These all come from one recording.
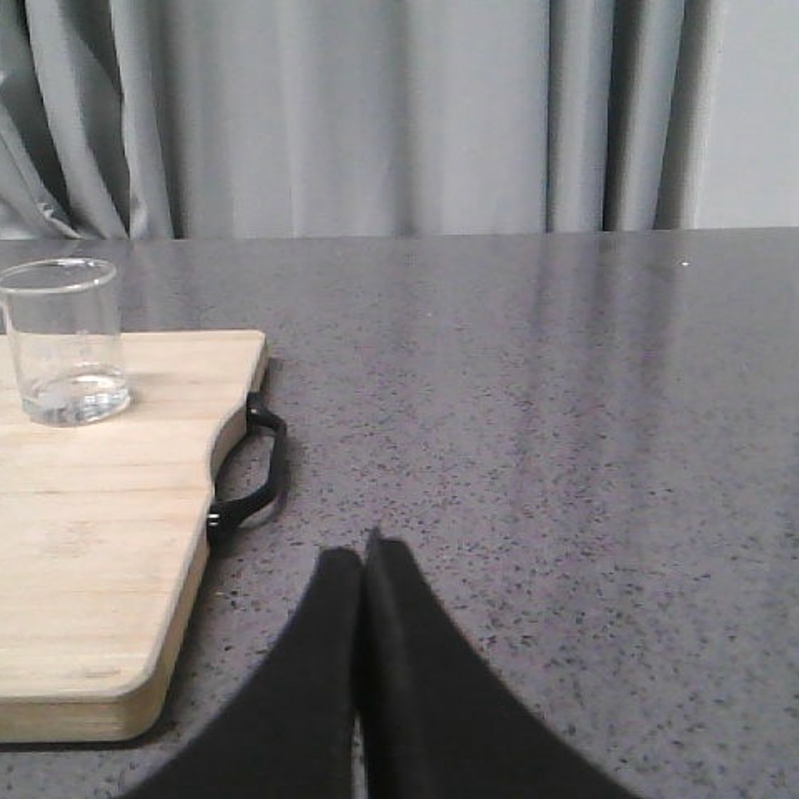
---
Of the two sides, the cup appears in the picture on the left.
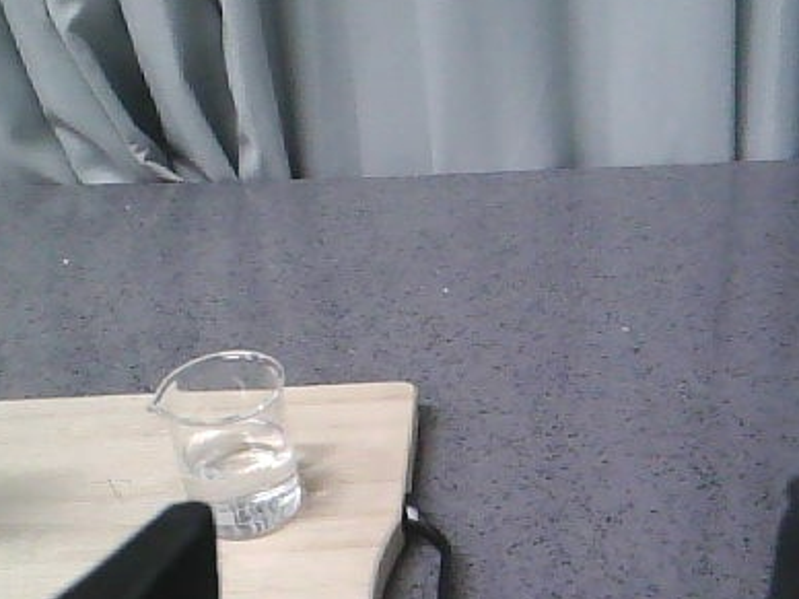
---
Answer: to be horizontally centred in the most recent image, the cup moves right.
